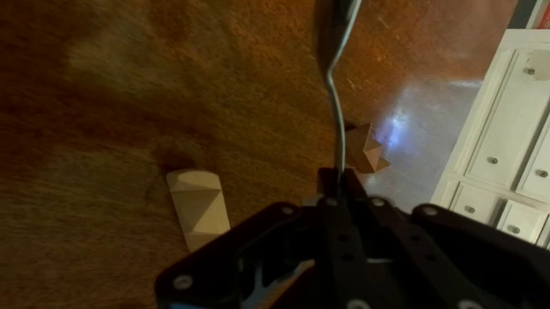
Question: The spot at pixel x=130, y=180 closer than 30 cm to the lens?
Answer: Yep.

Question: Which is more close to camera, the spot at pixel x=438, y=142 or the spot at pixel x=519, y=78?
Answer: The spot at pixel x=438, y=142.

Question: What's the range from the camera to the spot at pixel x=342, y=103?
Answer: Around 26.5 cm.

Question: Does the spot at pixel x=26, y=31 appear deeper in the image than the spot at pixel x=512, y=34?
Answer: Nope.

Question: depth of the spot at pixel x=152, y=107
Answer: Around 17.2 cm.

Question: The spot at pixel x=512, y=34 and the spot at pixel x=26, y=31: distance?
Answer: Around 198.0 cm.

Question: For the log: distance between the spot at pixel x=342, y=103 and the spot at pixel x=130, y=180?
Answer: Around 17.3 cm.

